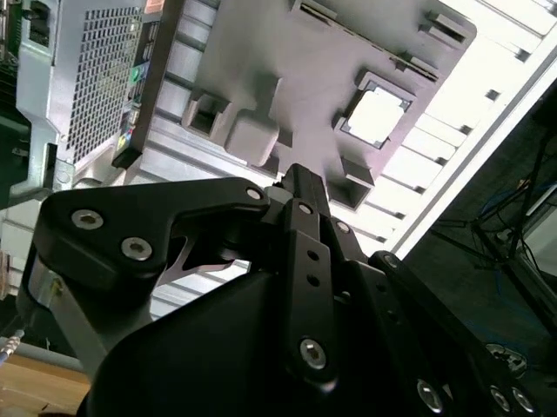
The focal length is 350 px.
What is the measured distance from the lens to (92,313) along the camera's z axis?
69 mm

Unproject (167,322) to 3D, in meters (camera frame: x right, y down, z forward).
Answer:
(-0.021, 0.022, 0.066)

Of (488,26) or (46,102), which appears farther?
(488,26)

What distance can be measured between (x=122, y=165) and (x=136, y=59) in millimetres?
104

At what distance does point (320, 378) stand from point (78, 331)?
1.94 inches

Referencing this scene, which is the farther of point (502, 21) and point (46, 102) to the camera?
point (502, 21)

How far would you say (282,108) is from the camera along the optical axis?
0.347 m

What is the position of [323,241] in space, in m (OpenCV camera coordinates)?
(0.017, 0.013, 0.125)

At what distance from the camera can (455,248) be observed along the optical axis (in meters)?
1.444

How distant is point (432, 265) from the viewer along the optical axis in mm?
1496

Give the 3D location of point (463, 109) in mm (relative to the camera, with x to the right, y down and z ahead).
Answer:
(188, -97, 346)

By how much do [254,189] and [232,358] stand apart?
67 millimetres

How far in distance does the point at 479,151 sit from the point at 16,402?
1.173 metres

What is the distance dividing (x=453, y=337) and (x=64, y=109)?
0.759ft

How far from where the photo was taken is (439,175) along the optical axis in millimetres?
384

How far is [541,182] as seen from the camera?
125.6 cm

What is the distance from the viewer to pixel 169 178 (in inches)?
15.91

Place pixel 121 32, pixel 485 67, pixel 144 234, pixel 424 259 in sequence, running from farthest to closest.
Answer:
pixel 424 259 → pixel 485 67 → pixel 121 32 → pixel 144 234

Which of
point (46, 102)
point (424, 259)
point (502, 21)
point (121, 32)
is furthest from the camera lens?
point (424, 259)

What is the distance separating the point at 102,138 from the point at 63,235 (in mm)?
248

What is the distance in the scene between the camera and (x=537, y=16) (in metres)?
0.300

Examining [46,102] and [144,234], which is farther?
[46,102]

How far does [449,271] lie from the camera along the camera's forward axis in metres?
1.514
